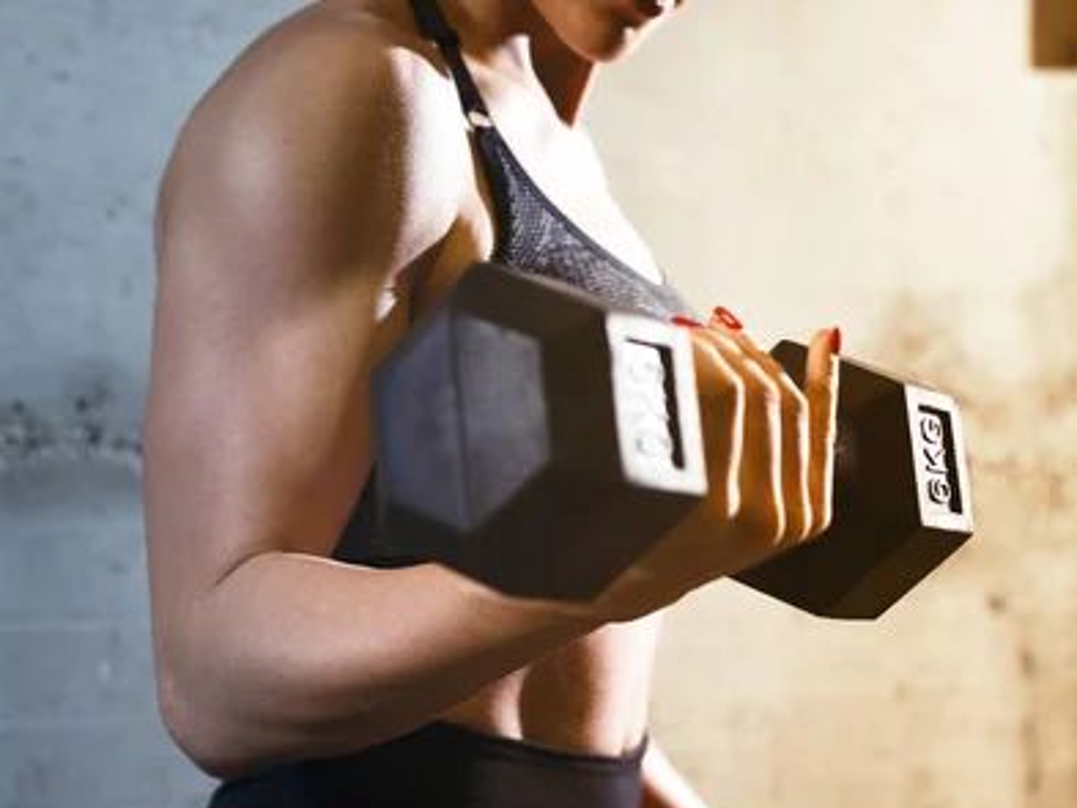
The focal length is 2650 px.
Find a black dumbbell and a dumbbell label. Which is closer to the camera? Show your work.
Black dumbbell: pixel (620, 456), depth ≈ 95.3 cm
Dumbbell label: pixel (938, 461), depth ≈ 121.5 cm
Comparison: 95.3 < 121.5
Closer: black dumbbell
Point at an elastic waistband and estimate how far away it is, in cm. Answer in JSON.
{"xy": [467, 795], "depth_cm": 122.7}
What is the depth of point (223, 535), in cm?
114.3
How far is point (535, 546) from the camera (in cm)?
98.5
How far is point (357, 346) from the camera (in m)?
1.167
